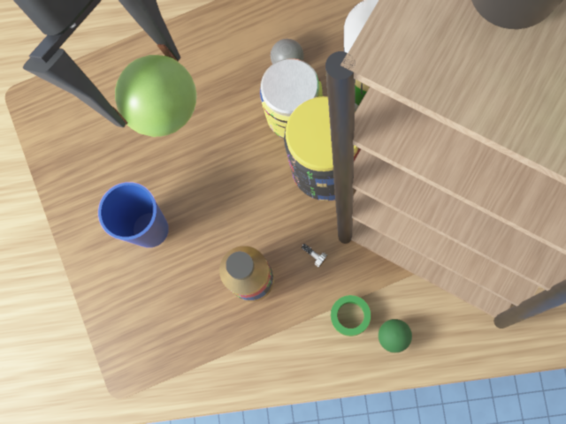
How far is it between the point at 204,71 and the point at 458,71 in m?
0.635

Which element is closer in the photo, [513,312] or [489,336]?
[513,312]

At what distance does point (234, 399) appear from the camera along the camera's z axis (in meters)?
0.964

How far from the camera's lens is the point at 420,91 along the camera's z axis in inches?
18.28

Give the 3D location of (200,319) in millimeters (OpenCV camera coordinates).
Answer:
(-101, 131, 986)

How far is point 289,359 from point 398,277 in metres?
0.164

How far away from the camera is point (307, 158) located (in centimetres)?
87.0

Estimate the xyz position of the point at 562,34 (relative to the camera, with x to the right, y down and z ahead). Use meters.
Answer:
(0.161, -0.103, 0.465)

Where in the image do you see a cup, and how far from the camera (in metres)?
(133,215), 1.000 metres

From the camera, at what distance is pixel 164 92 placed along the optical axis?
64.5 cm

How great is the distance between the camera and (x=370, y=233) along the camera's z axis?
38.67 inches

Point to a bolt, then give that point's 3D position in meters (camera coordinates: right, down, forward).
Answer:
(315, 255), at (0.039, 0.053, 0.979)

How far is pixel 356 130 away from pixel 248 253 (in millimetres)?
334

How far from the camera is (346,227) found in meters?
0.894

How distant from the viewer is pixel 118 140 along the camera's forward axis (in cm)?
104.5

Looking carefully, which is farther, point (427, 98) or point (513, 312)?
point (513, 312)

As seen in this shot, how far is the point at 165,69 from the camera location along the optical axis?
2.133 feet

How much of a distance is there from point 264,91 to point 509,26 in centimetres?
49.7
